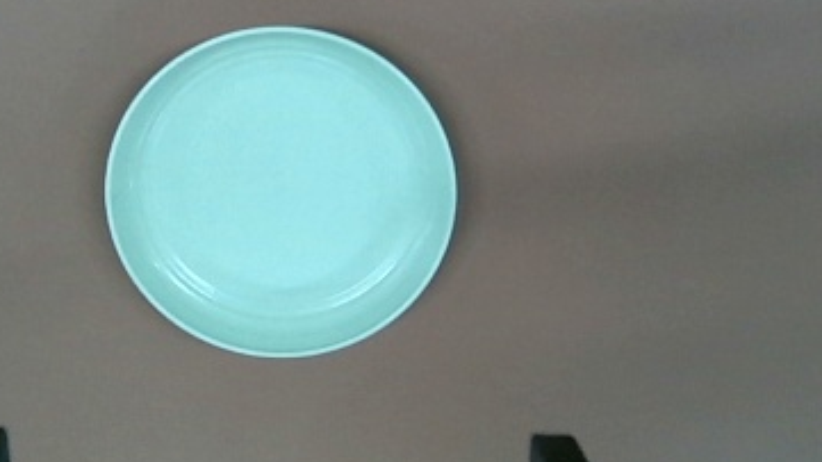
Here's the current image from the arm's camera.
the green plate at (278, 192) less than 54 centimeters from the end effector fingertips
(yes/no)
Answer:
Yes.
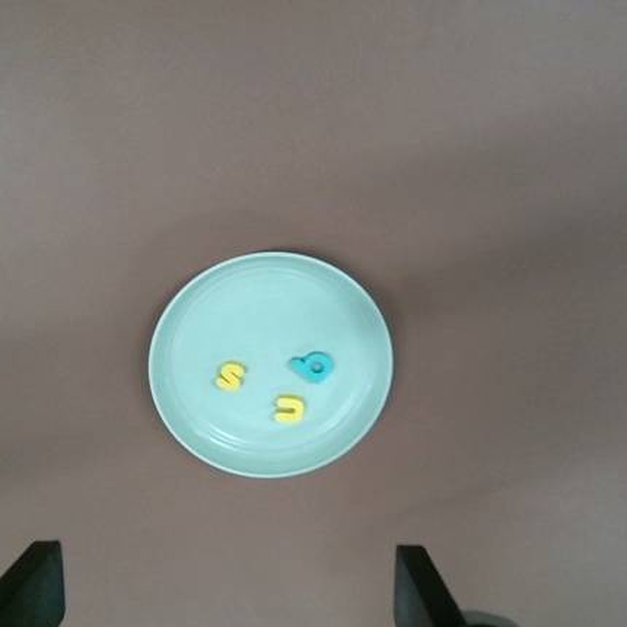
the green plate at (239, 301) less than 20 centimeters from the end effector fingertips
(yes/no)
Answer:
No.
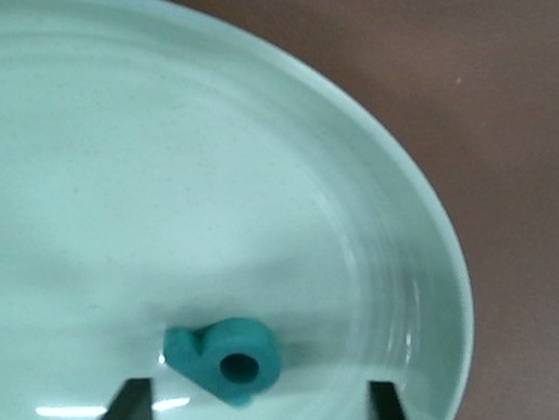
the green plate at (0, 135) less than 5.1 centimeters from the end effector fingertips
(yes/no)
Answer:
No.
